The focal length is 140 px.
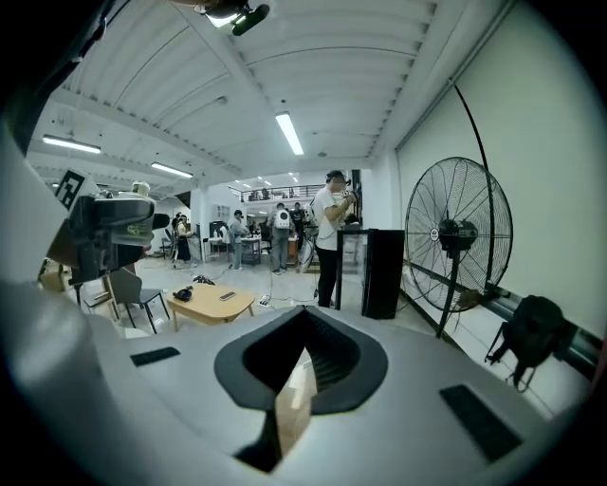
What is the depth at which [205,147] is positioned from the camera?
2393 millimetres

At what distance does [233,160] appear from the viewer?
10.566 feet

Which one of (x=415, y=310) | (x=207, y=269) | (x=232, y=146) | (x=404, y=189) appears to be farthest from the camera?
(x=207, y=269)

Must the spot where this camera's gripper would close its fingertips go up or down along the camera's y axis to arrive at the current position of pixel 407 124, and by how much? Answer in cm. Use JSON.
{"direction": "up", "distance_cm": 168.3}

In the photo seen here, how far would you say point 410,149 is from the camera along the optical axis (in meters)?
1.792

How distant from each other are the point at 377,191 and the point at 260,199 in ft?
11.490

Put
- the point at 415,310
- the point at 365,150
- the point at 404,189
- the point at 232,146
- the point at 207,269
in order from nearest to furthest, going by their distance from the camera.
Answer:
the point at 415,310
the point at 404,189
the point at 232,146
the point at 365,150
the point at 207,269

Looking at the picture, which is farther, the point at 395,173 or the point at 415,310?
the point at 395,173

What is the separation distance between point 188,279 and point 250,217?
8.749 feet

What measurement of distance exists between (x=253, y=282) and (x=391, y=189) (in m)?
3.145

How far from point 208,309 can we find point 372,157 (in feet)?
13.568

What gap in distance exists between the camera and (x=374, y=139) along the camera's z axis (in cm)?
245.3

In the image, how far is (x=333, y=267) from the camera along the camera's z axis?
1523mm

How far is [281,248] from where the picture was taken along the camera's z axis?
3305 mm

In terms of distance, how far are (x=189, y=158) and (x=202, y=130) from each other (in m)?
1.214

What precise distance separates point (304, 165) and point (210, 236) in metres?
3.764

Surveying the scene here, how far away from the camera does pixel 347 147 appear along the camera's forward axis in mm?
2886

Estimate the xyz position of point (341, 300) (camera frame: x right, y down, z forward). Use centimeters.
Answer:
(36.5, 65.5, 139.3)

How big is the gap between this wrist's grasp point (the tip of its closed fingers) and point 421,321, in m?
1.957

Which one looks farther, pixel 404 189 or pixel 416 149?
pixel 404 189

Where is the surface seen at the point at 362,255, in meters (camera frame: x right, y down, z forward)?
(0.581, 0.193, 1.423)

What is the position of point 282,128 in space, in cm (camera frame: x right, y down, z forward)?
(-35.0, -155.5, 175.7)

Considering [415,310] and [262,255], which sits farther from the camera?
[262,255]

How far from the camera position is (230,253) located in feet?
13.835

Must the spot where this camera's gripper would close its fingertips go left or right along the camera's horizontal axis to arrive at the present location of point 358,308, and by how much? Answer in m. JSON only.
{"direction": "right", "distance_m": 0.594}

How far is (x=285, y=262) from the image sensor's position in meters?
3.434

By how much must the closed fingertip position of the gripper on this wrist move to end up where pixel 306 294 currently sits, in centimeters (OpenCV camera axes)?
(1.0, 84.8, 204.9)
